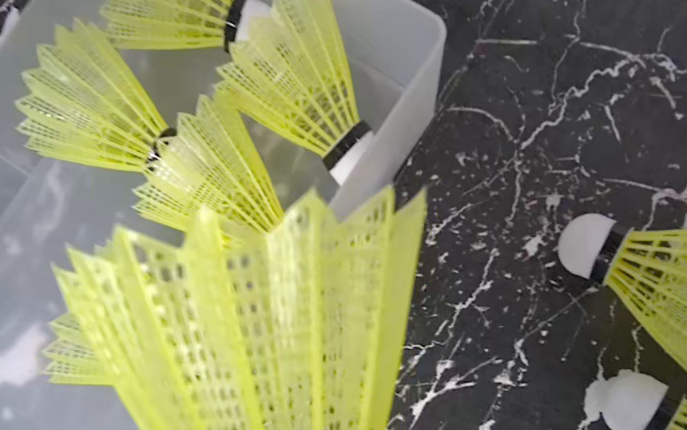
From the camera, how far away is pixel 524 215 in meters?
0.262

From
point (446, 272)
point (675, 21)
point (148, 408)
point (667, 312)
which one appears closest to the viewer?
point (148, 408)

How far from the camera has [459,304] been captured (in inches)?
9.91

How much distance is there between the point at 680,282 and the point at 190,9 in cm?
23.6

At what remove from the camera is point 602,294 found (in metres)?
0.247

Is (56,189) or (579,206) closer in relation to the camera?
(579,206)

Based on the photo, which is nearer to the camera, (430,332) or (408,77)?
(430,332)

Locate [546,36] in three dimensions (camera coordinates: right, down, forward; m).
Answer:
(0.098, -0.078, 0.290)

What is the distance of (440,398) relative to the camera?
239mm

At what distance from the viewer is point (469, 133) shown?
10.96 inches

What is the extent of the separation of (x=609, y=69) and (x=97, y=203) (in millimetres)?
264

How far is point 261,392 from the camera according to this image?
84 millimetres

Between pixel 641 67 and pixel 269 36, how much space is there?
0.177m

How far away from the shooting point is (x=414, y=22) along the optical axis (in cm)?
24.1

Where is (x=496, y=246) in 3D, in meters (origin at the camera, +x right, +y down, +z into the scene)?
(0.071, 0.016, 0.259)

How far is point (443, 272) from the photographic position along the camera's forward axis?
0.257 m

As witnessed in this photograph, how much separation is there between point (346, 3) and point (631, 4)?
0.142 metres
